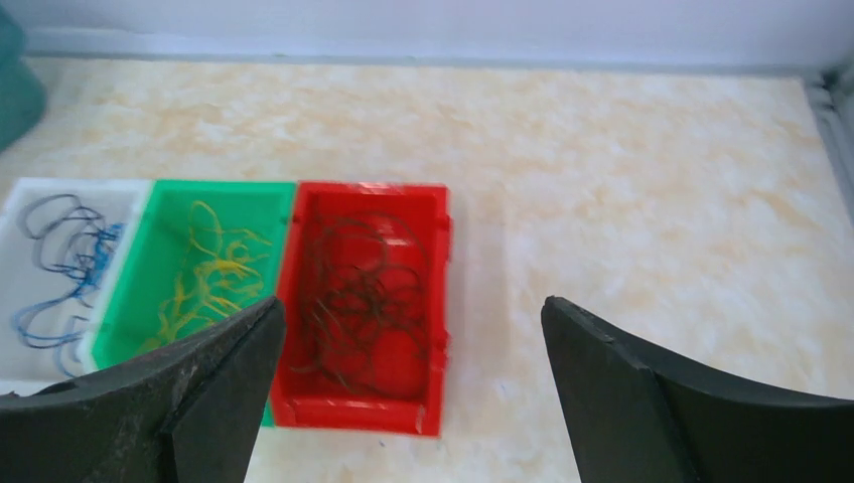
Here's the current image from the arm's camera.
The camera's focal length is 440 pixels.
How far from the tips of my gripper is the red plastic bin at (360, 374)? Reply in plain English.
The gap from the gripper tips to the red plastic bin at (360, 374) is around 22.7 centimetres.
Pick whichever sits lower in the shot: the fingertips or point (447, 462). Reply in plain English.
Point (447, 462) is lower in the shot.
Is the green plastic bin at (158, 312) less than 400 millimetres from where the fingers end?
Yes
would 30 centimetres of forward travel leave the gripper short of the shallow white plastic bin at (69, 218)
No
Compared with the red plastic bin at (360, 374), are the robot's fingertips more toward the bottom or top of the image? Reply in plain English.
The robot's fingertips are nearer the top of the image than the red plastic bin at (360, 374).
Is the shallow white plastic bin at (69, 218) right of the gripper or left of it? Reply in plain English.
In this image, the shallow white plastic bin at (69, 218) sits on the gripper's left.
